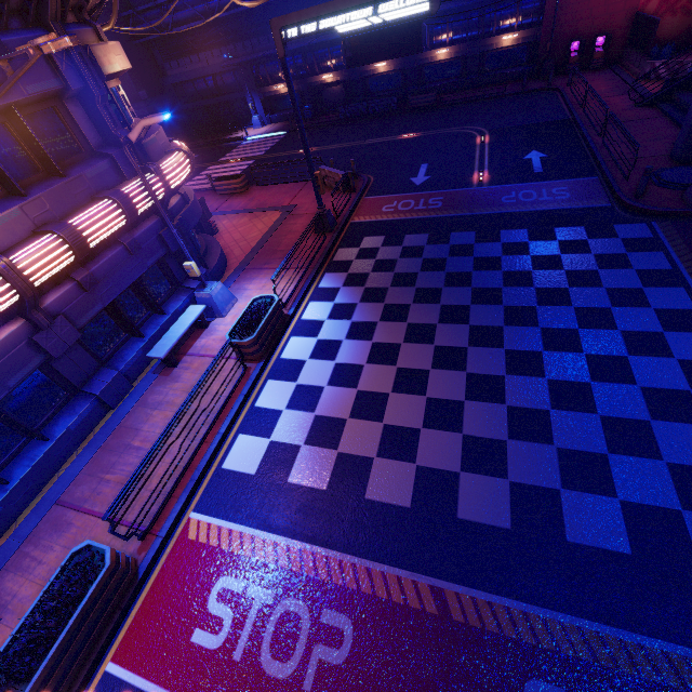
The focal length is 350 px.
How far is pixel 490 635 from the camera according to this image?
17.6 feet

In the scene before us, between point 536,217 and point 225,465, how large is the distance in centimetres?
1399

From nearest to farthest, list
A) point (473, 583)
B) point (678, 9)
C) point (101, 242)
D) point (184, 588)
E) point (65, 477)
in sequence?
point (473, 583) < point (184, 588) < point (65, 477) < point (101, 242) < point (678, 9)

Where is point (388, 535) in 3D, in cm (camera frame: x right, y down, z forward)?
(82, 364, 664)

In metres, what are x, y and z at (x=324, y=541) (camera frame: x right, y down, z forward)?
(-0.41, 3.83, 6.80)

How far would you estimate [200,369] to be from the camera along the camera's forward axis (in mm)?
10867

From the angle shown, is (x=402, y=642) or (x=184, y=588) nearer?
(x=402, y=642)

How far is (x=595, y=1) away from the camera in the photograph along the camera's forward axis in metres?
24.1

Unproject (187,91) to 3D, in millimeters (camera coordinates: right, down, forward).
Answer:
(-16538, -26586, 36125)

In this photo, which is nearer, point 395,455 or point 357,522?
point 357,522

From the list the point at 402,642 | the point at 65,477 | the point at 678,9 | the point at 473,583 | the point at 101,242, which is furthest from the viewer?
the point at 678,9

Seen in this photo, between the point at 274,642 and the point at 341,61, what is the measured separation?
3938 centimetres

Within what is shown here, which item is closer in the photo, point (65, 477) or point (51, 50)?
point (51, 50)

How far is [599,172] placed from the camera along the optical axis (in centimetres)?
1504

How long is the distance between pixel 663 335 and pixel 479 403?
495 centimetres

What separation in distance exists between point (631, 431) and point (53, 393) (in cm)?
1415

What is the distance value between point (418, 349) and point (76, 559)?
8856 mm

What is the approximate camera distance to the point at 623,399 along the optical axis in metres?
7.61

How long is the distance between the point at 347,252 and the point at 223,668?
12963mm

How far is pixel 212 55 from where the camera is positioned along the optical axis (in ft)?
108

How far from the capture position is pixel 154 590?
22.2 ft

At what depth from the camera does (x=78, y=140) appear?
9625 mm

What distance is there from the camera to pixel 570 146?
57.6 feet
